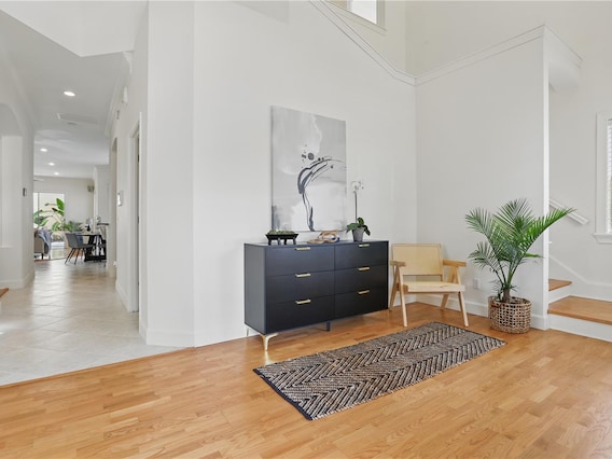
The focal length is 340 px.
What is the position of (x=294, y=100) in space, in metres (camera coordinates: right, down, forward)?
(-0.12, -1.38, 3.64)

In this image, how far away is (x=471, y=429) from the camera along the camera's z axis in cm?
178

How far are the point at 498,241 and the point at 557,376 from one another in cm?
141

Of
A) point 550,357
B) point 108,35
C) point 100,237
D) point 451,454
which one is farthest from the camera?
point 100,237

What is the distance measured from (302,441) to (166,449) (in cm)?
66

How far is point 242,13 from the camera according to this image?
10.8ft

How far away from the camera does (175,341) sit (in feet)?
9.99

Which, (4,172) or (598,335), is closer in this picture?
(598,335)

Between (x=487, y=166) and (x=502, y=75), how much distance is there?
3.31ft

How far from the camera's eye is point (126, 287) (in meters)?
4.51

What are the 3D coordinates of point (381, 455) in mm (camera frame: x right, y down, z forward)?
(363, 1072, 1601)

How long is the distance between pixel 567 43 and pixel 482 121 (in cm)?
142

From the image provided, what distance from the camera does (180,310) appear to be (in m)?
3.06

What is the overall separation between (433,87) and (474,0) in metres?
1.43

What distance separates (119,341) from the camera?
3.16m

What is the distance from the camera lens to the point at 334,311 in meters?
3.35

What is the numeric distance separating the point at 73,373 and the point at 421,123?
15.4 feet

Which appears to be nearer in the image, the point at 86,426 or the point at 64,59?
the point at 86,426

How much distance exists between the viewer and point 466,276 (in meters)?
4.17

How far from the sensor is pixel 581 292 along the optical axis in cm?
403

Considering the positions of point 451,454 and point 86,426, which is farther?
point 86,426

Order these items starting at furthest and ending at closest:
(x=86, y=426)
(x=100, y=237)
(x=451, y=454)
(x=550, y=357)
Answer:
1. (x=100, y=237)
2. (x=550, y=357)
3. (x=86, y=426)
4. (x=451, y=454)

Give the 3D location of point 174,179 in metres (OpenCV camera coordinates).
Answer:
(-1.17, -0.45, 3.07)
